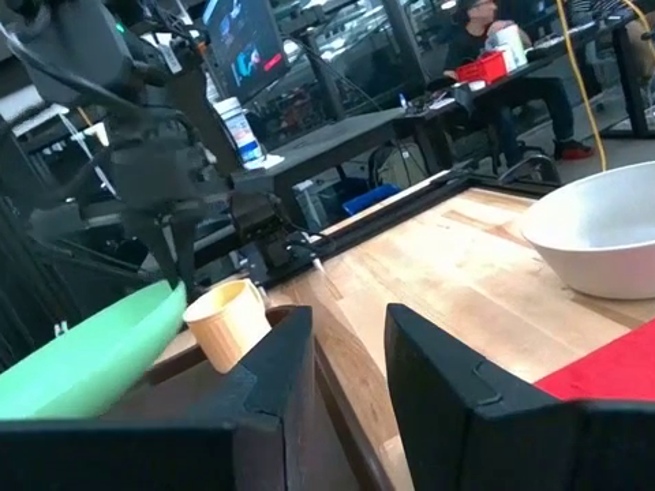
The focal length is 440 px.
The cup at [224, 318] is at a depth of 51 cm.
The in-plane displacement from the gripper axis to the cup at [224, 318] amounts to 10 cm left and 20 cm down.
